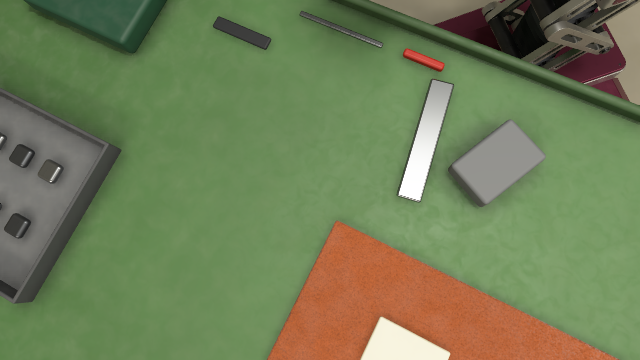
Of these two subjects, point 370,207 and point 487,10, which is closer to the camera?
point 370,207

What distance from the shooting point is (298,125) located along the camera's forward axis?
924 mm

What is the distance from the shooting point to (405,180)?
2.847 feet

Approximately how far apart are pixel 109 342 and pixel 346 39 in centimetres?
79.3

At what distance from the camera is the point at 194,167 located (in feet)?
3.043

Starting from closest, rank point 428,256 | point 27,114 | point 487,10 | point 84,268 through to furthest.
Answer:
point 428,256 < point 84,268 < point 27,114 < point 487,10

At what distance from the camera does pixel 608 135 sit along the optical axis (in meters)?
0.857

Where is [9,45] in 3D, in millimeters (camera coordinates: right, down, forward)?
(-734, -318, 1035)

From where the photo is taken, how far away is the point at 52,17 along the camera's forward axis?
1.039 meters

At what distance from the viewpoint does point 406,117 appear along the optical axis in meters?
0.904

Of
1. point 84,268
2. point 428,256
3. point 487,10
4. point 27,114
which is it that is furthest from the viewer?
point 487,10

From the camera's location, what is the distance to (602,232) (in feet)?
2.696

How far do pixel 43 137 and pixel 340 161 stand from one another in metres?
0.659

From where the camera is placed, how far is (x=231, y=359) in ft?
2.757

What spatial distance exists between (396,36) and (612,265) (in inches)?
24.17

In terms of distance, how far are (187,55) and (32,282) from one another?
56.8 cm

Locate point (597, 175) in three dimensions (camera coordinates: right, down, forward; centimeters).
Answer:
(53.5, -0.9, 84.4)

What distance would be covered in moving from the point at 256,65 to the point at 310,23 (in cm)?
15.2

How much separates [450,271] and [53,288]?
803mm

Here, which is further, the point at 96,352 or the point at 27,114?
the point at 27,114

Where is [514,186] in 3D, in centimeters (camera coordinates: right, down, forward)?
(38.0, 1.3, 85.5)

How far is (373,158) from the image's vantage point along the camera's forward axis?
0.894 metres
